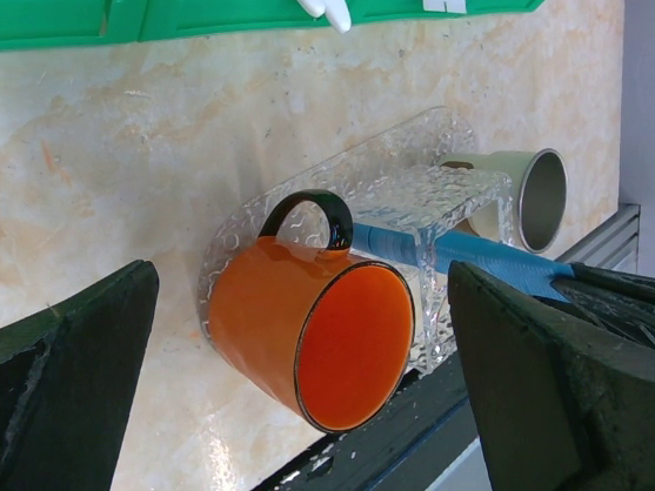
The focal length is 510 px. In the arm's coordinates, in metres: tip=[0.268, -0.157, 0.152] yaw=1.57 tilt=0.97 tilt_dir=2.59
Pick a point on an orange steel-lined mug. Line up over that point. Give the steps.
Orange steel-lined mug: at (311, 305)
Where the gripper would land: (130, 225)
Error right in the image ≈ 0.052 m
Error up in the image ≈ -0.032 m
Image right, in the arm's axes = (cos(yaw), sin(yaw)) = (cos(1.57), sin(1.57)) = (0.001, 1.000)
Image up, in the arm's axes = (-sin(yaw), cos(yaw)) = (-1.000, 0.001)
Move = error right * image right + error up * image up = 0.052 * (0.001, 1.000) + (-0.032) * (-1.000, 0.001) = (0.032, 0.052) m
New position = tip + move = (0.268, -0.157) + (0.032, 0.052) = (0.300, -0.105) m
Length of the move = sqrt(0.032^2 + 0.052^2) = 0.061 m
Lined up already (within 0.02 m)? 0.061 >= 0.02, so no
